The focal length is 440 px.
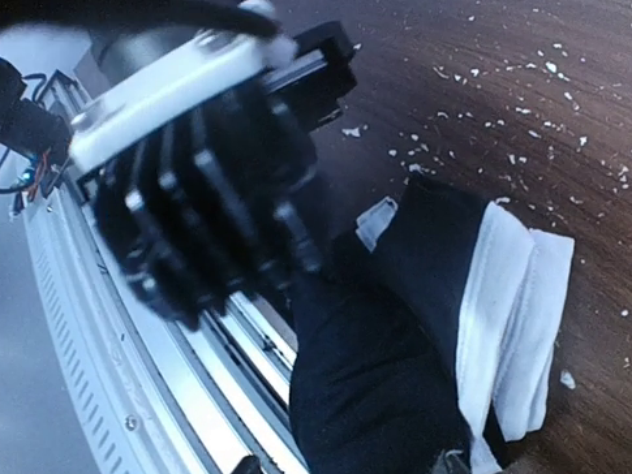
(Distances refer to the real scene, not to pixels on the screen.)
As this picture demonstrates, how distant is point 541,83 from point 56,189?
451 mm

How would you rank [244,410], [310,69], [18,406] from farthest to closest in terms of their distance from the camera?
[18,406], [244,410], [310,69]

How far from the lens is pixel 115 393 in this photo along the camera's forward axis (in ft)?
0.838

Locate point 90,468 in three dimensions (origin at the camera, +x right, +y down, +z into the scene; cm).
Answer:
(-15.5, 15.6, 24.7)

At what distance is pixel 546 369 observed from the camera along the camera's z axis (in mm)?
127

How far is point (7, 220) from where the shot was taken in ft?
1.622

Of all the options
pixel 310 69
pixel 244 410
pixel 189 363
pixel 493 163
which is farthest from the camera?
pixel 189 363

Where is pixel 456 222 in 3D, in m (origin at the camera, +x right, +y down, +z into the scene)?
(0.044, -0.005, 0.133)

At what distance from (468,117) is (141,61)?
0.147 meters

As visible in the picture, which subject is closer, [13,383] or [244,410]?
[244,410]

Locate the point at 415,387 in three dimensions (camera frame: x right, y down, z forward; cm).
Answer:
(3.1, 4.8, 13.4)

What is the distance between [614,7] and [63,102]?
0.641 meters

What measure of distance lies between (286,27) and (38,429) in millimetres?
379

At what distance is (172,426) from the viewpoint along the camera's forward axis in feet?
0.738

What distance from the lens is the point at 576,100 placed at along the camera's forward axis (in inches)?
6.74

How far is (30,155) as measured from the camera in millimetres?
449

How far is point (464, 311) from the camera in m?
0.126

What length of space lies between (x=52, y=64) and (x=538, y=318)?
30.13 inches

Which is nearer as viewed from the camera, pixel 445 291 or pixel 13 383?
pixel 445 291

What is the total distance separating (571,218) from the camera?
0.157 m

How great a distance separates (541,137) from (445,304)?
9.8cm

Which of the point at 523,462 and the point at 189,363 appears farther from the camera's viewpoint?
the point at 189,363

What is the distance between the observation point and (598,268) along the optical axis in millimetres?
144
